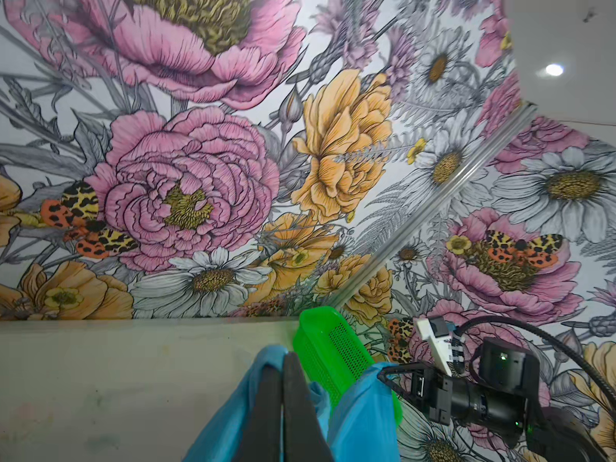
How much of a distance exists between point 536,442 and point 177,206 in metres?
0.639

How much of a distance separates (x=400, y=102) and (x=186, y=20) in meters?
0.438

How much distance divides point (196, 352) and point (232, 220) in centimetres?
32.3

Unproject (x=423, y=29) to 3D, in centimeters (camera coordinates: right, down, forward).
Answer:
(20.7, -34.3, 48.4)

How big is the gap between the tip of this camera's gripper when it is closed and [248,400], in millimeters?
35

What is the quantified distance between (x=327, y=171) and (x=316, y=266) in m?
0.344

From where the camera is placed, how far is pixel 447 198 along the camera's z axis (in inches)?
34.95

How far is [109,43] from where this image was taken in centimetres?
27.6

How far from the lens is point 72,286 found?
0.449m

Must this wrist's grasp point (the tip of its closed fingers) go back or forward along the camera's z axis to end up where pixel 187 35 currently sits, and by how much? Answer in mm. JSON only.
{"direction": "forward", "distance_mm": 215}

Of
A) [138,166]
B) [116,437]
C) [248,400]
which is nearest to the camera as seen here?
[248,400]

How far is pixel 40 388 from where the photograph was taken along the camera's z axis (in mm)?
385

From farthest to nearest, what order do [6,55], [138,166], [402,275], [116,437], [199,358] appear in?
[402,275]
[199,358]
[116,437]
[138,166]
[6,55]

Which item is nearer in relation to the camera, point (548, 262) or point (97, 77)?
point (97, 77)

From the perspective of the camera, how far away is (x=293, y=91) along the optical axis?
0.431 metres

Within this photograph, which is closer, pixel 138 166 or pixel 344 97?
pixel 138 166

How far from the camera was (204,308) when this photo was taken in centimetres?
69.1

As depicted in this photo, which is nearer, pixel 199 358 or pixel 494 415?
pixel 494 415

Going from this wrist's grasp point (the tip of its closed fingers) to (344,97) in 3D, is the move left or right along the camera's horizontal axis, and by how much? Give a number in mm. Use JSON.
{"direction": "right", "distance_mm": 77}

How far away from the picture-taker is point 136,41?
287 mm

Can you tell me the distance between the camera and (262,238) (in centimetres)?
63.2

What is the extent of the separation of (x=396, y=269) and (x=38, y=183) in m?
0.949

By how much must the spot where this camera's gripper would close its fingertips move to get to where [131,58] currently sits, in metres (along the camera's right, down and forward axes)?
(-0.208, -0.248, 0.200)

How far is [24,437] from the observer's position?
343mm

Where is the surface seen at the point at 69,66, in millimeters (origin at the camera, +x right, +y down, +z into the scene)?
(-277, -178, 269)

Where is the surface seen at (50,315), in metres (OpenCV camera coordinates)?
(-0.502, 0.155, 0.463)

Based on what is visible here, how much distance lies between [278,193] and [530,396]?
511 millimetres
